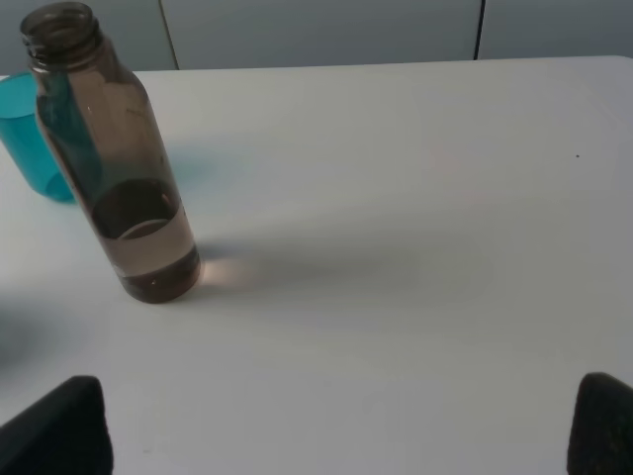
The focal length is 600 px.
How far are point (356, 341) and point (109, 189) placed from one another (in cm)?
19.0

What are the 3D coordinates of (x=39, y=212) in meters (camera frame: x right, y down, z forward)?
(-0.234, -0.022, 0.508)

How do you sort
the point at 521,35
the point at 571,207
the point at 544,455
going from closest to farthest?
the point at 544,455, the point at 571,207, the point at 521,35

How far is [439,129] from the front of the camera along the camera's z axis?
558 millimetres

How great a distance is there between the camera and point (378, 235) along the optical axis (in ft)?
1.572

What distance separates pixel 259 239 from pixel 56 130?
0.614ft

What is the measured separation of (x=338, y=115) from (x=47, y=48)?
31.4cm

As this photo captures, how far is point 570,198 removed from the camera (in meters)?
0.496

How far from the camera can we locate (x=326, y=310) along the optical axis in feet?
1.425

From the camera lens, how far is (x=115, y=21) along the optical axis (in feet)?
2.517

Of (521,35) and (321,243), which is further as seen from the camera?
(521,35)

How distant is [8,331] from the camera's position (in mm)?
434

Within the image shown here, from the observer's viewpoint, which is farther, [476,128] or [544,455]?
[476,128]

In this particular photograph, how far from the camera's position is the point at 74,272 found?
0.466m

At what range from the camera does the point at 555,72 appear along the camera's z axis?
608 millimetres

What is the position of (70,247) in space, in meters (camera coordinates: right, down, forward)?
(-0.197, 0.007, 0.482)

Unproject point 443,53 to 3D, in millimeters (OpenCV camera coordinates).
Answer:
(158, -234, 770)

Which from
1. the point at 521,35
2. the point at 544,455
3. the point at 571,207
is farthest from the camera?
the point at 521,35

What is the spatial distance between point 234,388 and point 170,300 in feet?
0.295

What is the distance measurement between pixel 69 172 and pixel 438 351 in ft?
0.851

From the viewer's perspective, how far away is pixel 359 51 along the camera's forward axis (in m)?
0.780

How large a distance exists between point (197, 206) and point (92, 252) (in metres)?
0.090

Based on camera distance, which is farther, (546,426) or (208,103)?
(208,103)
